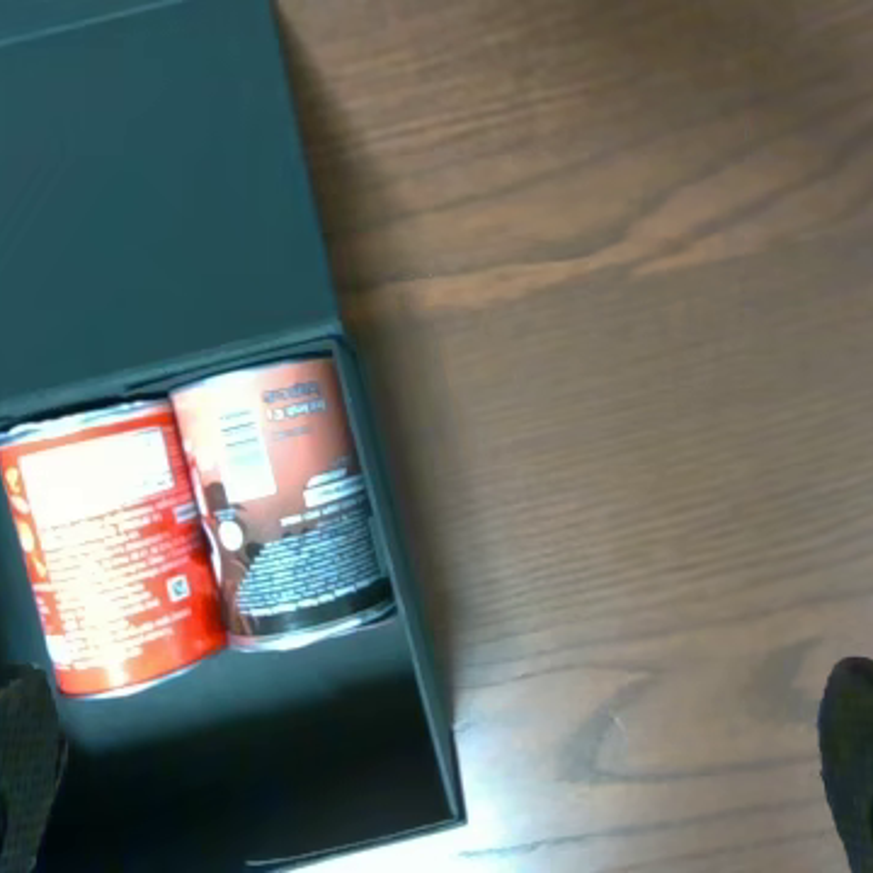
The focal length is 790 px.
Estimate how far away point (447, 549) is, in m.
0.355
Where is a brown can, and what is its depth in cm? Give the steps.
Position in the image: (265, 415)
Edges: (250, 370), (316, 639)
Span in the image = √((316 − 250)² + (639 − 370)²) = 277 px
Real span ≈ 9.9 cm
Depth = focal length × real span ÷ span in the image = 790 × 9.9 ÷ 277 = 28.2 cm
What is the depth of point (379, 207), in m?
0.349
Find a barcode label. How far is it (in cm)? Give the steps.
Position in the image: (248, 469)
Edges: (234, 410), (251, 497)
Span in the image = √((251 − 234)² + (497 − 410)²) = 89 px
Real span ≈ 3.2 cm
Depth = focal length × real span ÷ span in the image = 790 × 3.2 ÷ 89 = 28.4 cm
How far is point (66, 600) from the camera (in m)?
0.281
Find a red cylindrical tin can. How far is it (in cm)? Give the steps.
Position in the image: (90, 469)
Edges: (77, 415), (151, 679)
Span in the image = √((151 − 77)² + (679 − 415)²) = 274 px
Real span ≈ 9.9 cm
Depth = focal length × real span ÷ span in the image = 790 × 9.9 ÷ 274 = 28.5 cm
